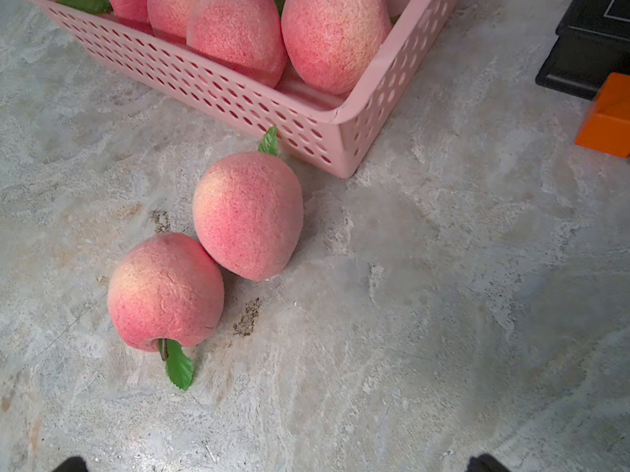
1. I'm wondering how far the loose peach near [249, 215] is from the marble table near [481, 306].
A) 236mm
B) 149mm
C) 94mm
D) 59mm
B
2. How far from the camera would you say the marble table near [481, 306] is?
A) 72mm
B) 243mm
C) 39mm
D) 132mm
B
3. depth from camera for the loose peach near [249, 215]
A) 225mm
B) 53mm
C) 109mm
A
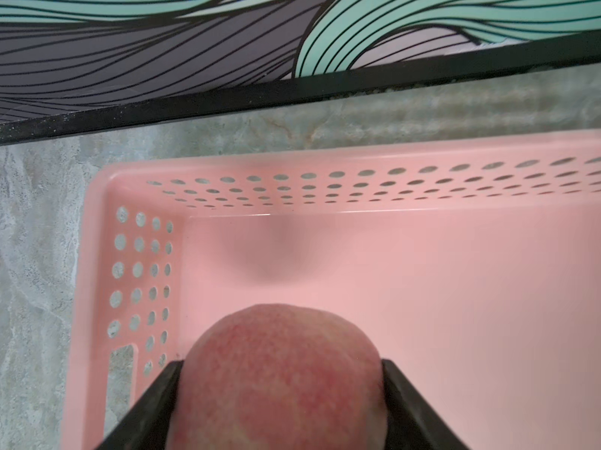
4. I'm wondering how far the spot at pixel [353, 16] is from the spot at pixel [386, 30].
A) 111mm
B) 31mm
C) 59mm
B
5. How far from the camera would you say the spot at pixel [161, 155] is?
A) 146mm
B) 335mm
C) 506mm
D) 221mm
D
6. depth from camera for the spot at pixel [386, 30]
A) 211mm
B) 448mm
C) 47mm
D) 99mm
A
